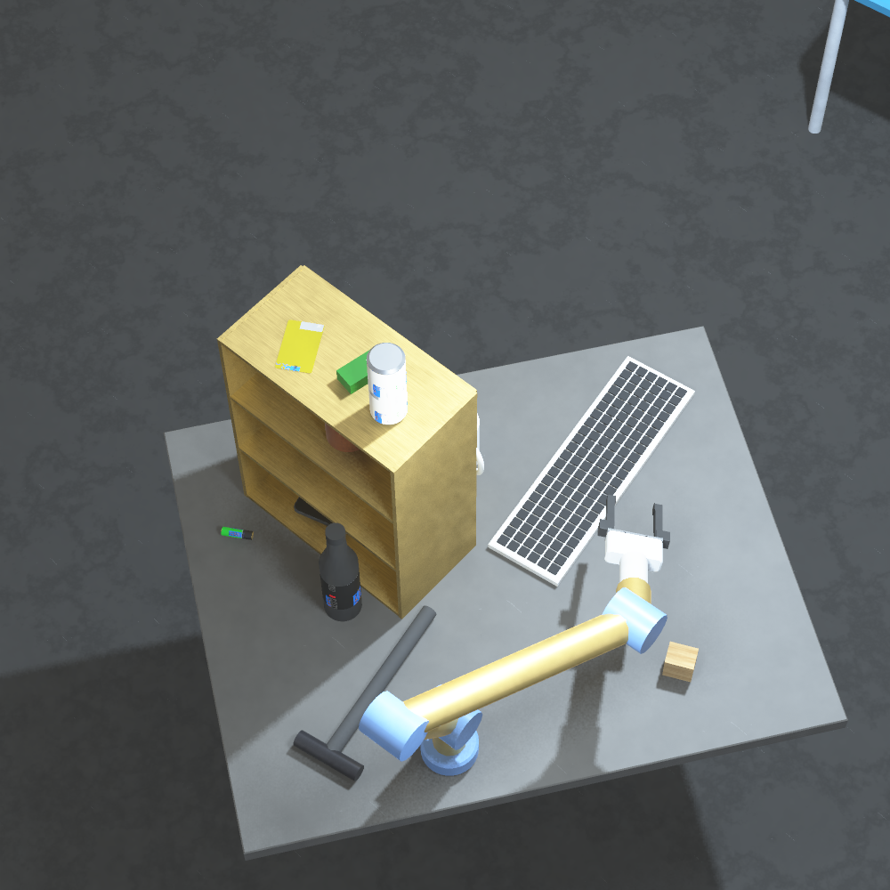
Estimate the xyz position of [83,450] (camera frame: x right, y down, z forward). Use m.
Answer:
(-0.725, 0.012, 4.186)

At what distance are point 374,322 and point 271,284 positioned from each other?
140.9 cm

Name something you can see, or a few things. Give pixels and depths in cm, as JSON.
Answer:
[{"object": "can", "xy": [387, 383], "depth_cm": 284.1}, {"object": "block", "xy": [680, 661], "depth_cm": 317.4}]

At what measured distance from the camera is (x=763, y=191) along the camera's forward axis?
4.525m

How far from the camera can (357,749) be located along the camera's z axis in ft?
10.331

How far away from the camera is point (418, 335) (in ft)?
14.204

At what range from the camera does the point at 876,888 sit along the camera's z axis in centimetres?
368.7

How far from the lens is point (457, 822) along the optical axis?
12.333ft

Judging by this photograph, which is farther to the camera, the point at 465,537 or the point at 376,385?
the point at 465,537

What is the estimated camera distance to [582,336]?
432.5 cm

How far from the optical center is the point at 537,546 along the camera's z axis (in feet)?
10.874

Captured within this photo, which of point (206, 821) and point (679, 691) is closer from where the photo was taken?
point (679, 691)

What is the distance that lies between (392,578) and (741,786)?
0.895m

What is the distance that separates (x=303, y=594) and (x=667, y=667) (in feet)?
1.907

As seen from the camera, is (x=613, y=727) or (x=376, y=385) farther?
(x=613, y=727)

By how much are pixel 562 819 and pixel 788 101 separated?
1.789 m

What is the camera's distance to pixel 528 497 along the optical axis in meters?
3.366

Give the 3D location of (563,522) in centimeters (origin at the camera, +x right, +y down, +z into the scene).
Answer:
(19.0, 12.4, 333.6)
